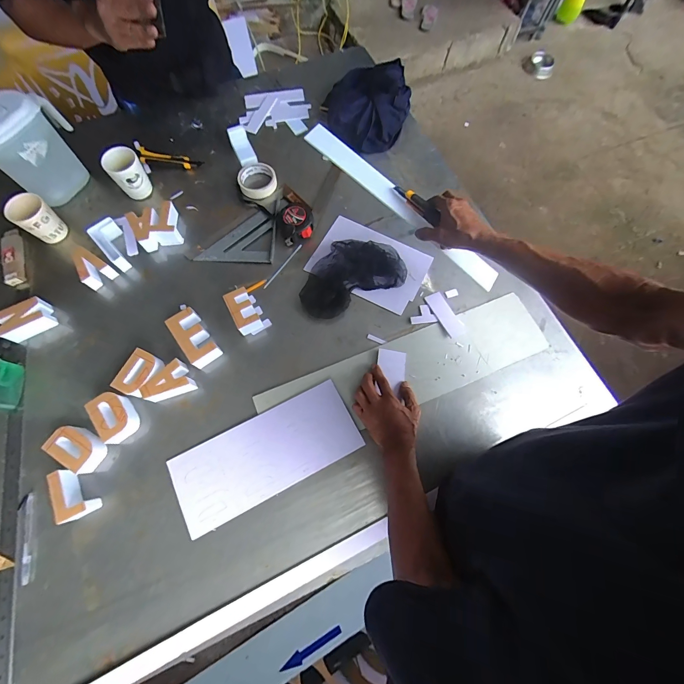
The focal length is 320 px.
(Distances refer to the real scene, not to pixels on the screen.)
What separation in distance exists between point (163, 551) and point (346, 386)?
1.370ft

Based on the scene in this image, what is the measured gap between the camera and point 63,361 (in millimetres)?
639

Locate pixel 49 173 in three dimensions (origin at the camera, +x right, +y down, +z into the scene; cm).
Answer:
(-64.1, -36.9, 67.6)

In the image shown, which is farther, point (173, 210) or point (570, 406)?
point (173, 210)

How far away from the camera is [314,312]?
682mm

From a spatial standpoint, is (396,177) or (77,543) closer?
(77,543)

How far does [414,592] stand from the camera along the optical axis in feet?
0.962

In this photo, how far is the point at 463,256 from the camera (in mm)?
644

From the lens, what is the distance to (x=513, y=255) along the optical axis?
0.509 meters

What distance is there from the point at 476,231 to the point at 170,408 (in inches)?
25.29

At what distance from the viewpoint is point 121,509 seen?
548mm

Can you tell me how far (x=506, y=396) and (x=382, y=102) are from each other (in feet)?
2.483

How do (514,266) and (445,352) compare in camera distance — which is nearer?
(514,266)

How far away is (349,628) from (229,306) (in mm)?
1137

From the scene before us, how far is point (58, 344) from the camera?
646mm

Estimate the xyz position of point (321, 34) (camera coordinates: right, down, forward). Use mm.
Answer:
(-130, -1933, 1997)

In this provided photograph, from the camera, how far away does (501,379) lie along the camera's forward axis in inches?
26.59

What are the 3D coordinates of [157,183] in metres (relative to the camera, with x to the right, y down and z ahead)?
(-0.462, -0.397, 0.782)

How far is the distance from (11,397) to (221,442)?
16.08 inches

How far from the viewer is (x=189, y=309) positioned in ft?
2.096

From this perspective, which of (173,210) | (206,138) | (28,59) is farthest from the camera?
(28,59)

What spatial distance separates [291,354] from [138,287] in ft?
1.205

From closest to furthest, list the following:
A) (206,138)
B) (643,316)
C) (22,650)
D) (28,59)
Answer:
(643,316), (22,650), (206,138), (28,59)
